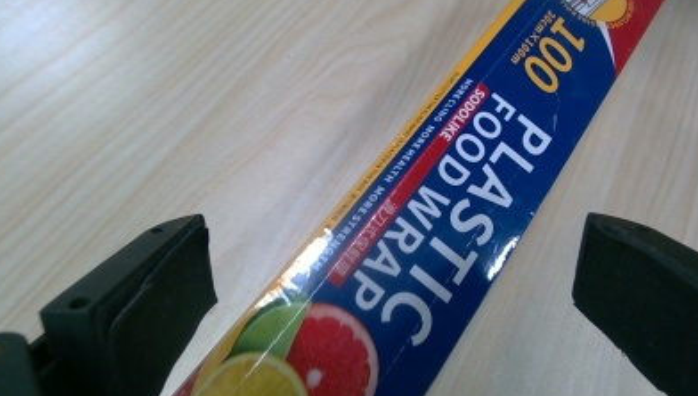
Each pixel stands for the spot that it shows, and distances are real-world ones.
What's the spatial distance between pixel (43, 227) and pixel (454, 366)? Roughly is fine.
about 18 centimeters
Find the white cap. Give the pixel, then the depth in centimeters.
not visible
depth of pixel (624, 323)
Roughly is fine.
about 8 centimeters
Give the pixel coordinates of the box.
(440, 211)
